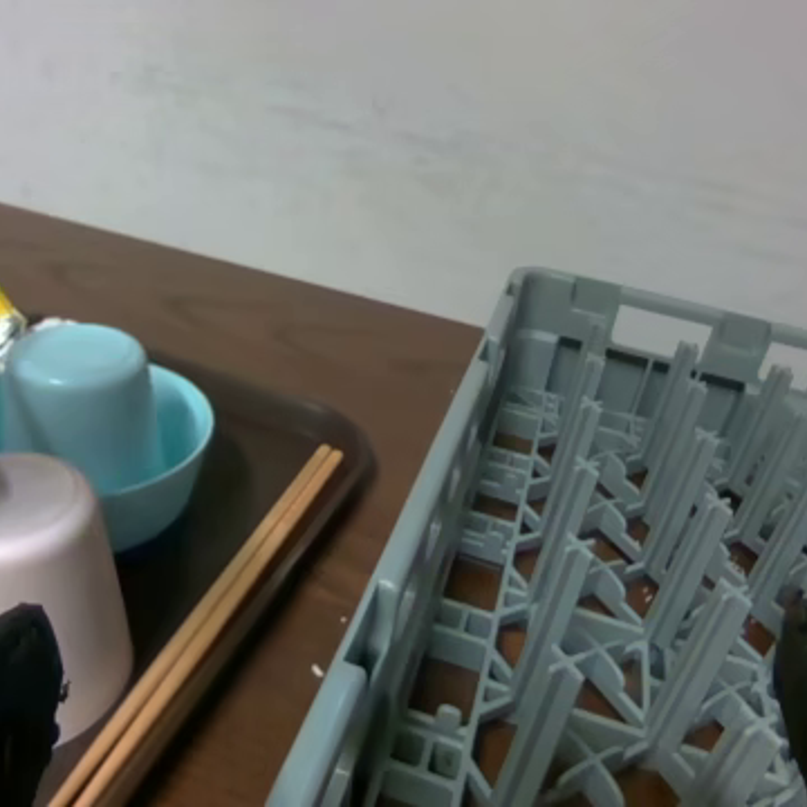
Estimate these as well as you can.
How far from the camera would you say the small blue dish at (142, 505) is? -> 31.2 centimeters
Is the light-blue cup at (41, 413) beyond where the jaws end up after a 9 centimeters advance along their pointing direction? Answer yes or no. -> yes
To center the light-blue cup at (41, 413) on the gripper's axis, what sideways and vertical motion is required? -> left by 14.7 centimeters, down by 5.5 centimeters
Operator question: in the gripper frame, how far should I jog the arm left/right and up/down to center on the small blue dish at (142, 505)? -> left by 11.2 centimeters, down by 9.9 centimeters
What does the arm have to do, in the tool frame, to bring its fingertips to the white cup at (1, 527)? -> left by 12.1 centimeters, down by 5.4 centimeters, forward by 11.0 centimeters
